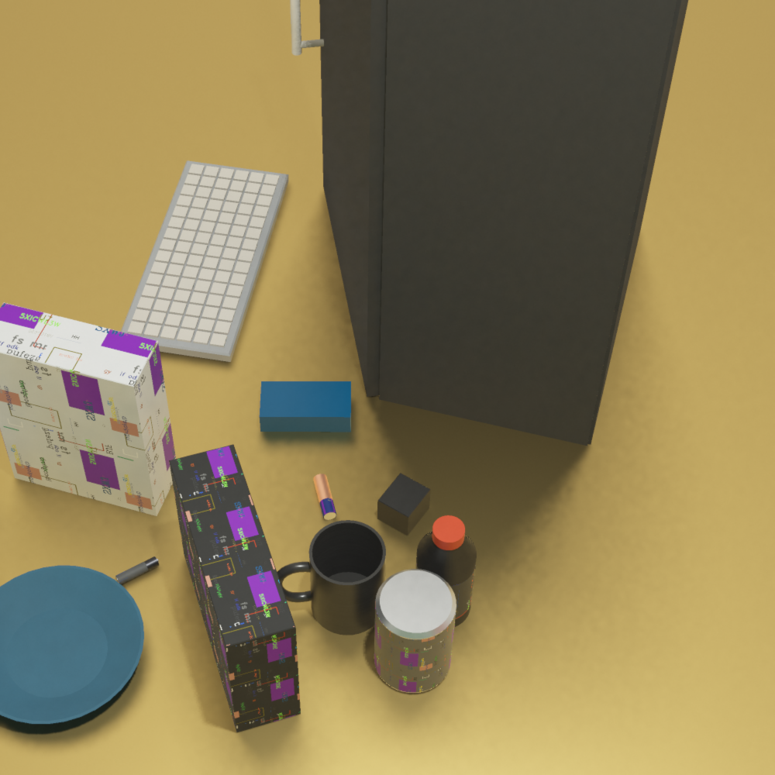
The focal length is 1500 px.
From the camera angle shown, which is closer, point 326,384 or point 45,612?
point 45,612

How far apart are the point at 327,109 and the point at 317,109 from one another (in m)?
0.262

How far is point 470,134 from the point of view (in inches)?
52.45

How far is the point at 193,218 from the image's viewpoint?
180.8 cm

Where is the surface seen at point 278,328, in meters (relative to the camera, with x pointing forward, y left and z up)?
(1.720, 0.125, 0.068)

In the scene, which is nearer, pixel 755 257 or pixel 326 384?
pixel 326 384

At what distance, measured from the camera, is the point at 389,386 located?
1.634 metres

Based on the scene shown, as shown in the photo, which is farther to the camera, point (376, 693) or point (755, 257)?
point (755, 257)

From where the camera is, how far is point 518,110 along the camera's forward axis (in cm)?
129.8

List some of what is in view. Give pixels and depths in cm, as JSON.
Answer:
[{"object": "box", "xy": [84, 409], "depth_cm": 144.2}]

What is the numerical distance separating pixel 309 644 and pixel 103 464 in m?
0.275

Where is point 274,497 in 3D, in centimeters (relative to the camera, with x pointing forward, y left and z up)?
(157.2, 11.8, -11.5)

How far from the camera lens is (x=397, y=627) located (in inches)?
53.17

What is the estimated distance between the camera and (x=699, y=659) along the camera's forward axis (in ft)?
4.790

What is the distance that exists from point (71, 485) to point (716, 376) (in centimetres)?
71.7

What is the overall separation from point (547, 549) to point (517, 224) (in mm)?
348

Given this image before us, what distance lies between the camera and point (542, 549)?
153.6 centimetres

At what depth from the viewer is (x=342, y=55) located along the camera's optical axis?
1492 mm
